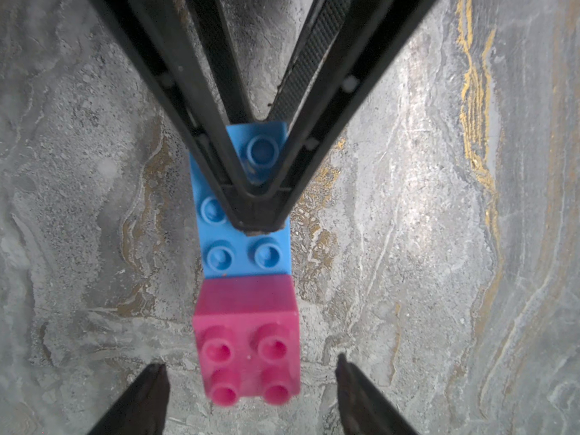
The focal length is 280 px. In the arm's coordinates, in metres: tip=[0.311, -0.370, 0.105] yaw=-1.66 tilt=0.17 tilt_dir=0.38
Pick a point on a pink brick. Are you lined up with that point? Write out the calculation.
Pink brick: pixel (246, 357)
Spot straight below the gripper: (253, 380)
Offset right in the picture: about -0.002 m
Offset up in the picture: about 0.018 m
Picture right, in the arm's axes = (cos(yaw), sin(yaw)) = (cos(-1.66), sin(-1.66)) = (-0.089, -0.996)
Picture up, in the arm's axes = (-sin(yaw), cos(yaw)) = (0.996, -0.089)
Move = offset right * picture right + offset up * picture up = -0.002 * (-0.089, -0.996) + 0.018 * (0.996, -0.089) = (0.018, 0.000) m
Goal = tip + move = (0.311, -0.370) + (0.018, 0.000) = (0.329, -0.370) m
Distance to move = sqrt(0.018^2 + 0.000^2) = 0.018 m
Lined up (within 0.02 m)? 0.018 < 0.02, so yes
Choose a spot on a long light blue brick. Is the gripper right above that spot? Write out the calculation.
Long light blue brick: pixel (244, 249)
Spot straight below the gripper: (253, 380)
Offset right in the picture: about -0.004 m
Offset up in the picture: about 0.041 m
Picture right, in the arm's axes = (cos(yaw), sin(yaw)) = (cos(-1.66), sin(-1.66)) = (-0.089, -0.996)
Picture up, in the arm's axes = (-sin(yaw), cos(yaw)) = (0.996, -0.089)
Move = offset right * picture right + offset up * picture up = -0.004 * (-0.089, -0.996) + 0.041 * (0.996, -0.089) = (0.041, 0.000) m
Goal = tip + move = (0.311, -0.370) + (0.041, 0.000) = (0.352, -0.370) m
Distance to move = sqrt(0.041^2 + 0.000^2) = 0.041 m
Lined up (within 0.02 m)? 0.041 >= 0.02, so no
